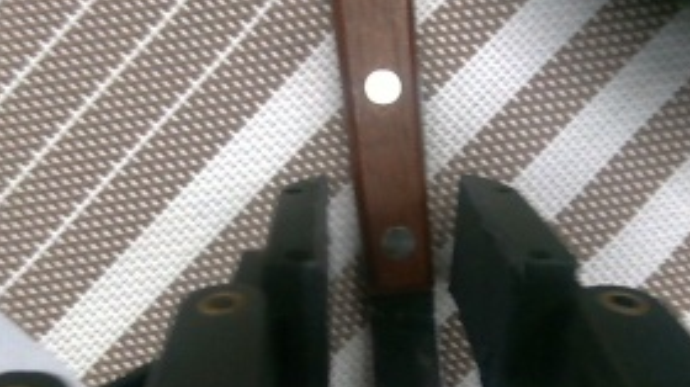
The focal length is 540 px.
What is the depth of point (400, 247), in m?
0.094
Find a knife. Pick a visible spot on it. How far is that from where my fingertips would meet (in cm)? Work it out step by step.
Where the fingertips would meet: pixel (381, 250), depth ≈ 10.8 cm
Knife: pixel (380, 203), depth ≈ 9.3 cm
Forward = object depth - fingertip depth = 9.3 - 10.8 = -1.5 cm
Right of the fingertips ≈ -0.1 cm
Down from the fingertips ≈ -0.8 cm
Total distance = sqrt(forward^2 + right^2 + down^2) = sqrt((-1.5)^2 + (-0.1)^2 + (-0.8)^2) = 1.7 cm
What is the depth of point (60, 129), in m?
0.104
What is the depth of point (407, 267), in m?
0.094
